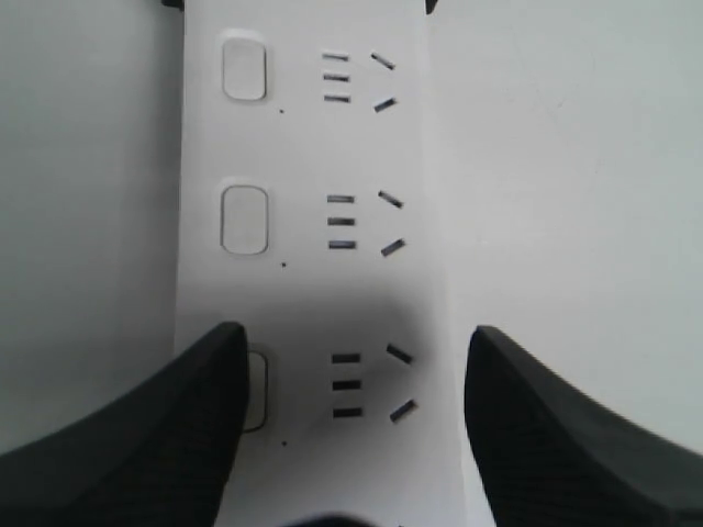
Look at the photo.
[request] How far is the spot at pixel [125, 188] from me, looking through this camera?
a. 28.6 cm
b. 15.7 cm
c. 51.9 cm
[reply] b.
[request] Depth estimate for the spot at pixel [223, 445], please.
a. 40.5 cm
b. 80.8 cm
c. 10.2 cm
d. 20.4 cm
[reply] c.
[request] Compared with the spot at pixel [579, 346], is the spot at pixel [604, 73] closer to the camera?
a. Yes
b. No
[reply] b.
[request] How far away does the spot at pixel [566, 278] sit from the point where this was shot?
a. 19.6 cm
b. 6.4 cm
c. 11.2 cm
[reply] a.
